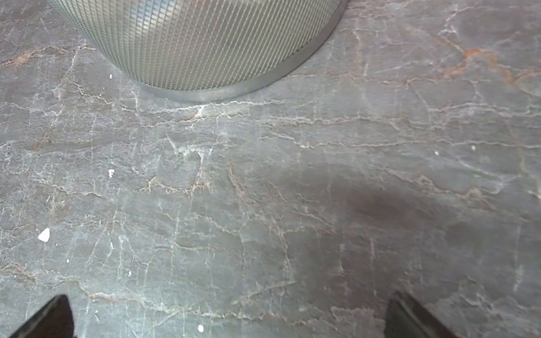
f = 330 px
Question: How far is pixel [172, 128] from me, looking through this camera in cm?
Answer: 22.8 cm

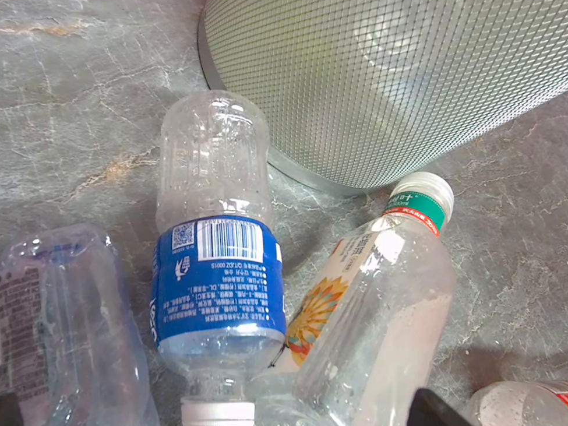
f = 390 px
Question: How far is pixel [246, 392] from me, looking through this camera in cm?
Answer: 17.2 cm

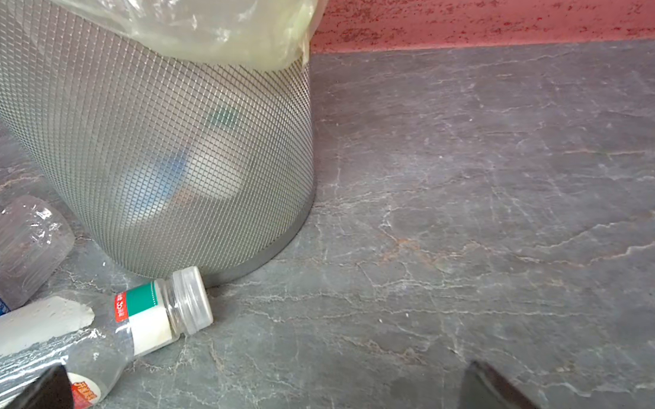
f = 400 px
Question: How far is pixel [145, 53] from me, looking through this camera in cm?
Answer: 17.4 cm

